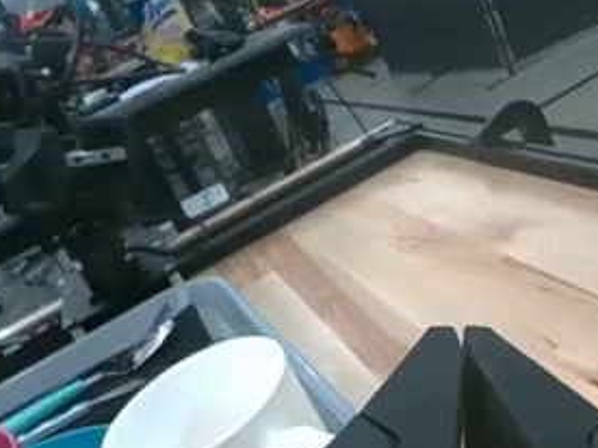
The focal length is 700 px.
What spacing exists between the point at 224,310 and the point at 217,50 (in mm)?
913

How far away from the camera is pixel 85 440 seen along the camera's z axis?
1.519 feet

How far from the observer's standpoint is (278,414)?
0.282 m

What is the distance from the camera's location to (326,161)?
0.861 meters

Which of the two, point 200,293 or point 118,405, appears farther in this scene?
point 200,293

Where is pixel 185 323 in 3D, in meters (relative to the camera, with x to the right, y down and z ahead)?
(-0.099, 0.089, 0.644)

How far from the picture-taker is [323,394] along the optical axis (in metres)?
0.405

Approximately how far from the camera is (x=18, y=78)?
0.569 m

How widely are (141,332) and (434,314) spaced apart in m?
0.316

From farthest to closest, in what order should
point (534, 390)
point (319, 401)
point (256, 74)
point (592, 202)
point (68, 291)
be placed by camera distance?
point (256, 74)
point (68, 291)
point (592, 202)
point (319, 401)
point (534, 390)

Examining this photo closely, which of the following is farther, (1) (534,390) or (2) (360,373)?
(2) (360,373)

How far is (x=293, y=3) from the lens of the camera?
156.97 inches

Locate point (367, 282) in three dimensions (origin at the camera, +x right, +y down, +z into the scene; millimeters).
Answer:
(56, 47, 563)

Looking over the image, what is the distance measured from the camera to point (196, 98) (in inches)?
52.45

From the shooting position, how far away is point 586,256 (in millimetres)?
448

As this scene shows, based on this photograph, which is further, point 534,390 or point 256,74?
point 256,74

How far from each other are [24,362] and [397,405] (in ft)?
2.474

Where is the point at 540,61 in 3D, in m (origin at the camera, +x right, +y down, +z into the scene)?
(1.321, -0.889, 3.710)

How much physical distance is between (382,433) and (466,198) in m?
0.576

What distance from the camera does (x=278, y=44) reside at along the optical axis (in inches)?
52.88

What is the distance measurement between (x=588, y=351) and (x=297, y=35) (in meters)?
1.100

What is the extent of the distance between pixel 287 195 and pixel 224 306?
241mm

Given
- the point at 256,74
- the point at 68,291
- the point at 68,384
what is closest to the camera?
the point at 68,384
